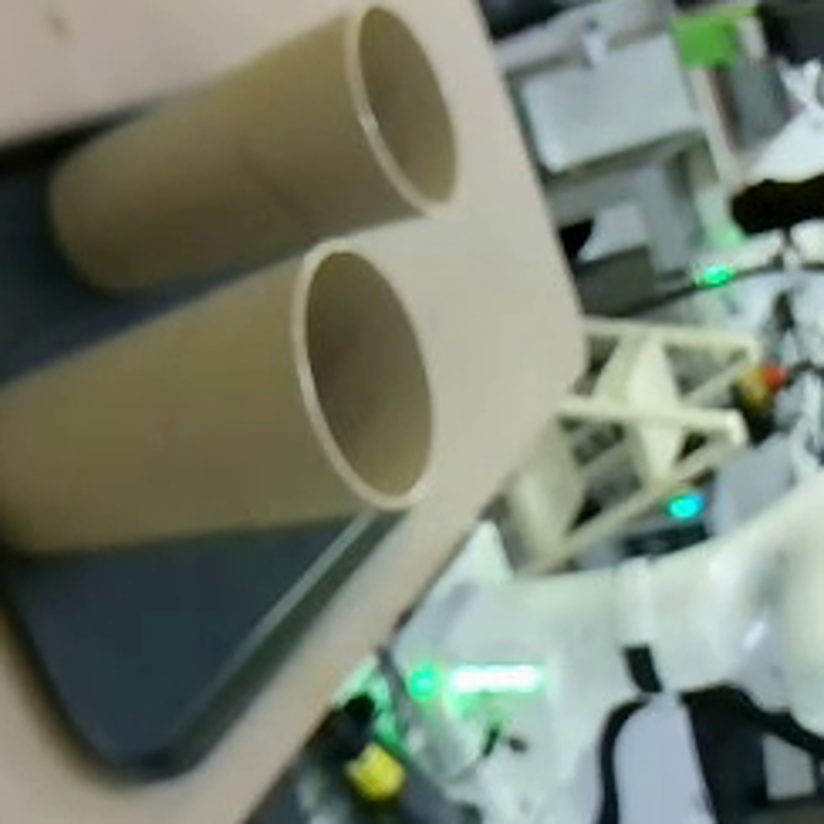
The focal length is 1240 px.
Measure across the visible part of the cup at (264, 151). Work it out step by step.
Real size ≈ 16.8 cm
Opposite edges: (52, 218), (442, 95)
Apparent size = √((442 - 52)² + (218 - 95)²) = 409 px
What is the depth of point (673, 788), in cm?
268.5
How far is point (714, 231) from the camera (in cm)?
231.8
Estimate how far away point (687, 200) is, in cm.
232.0
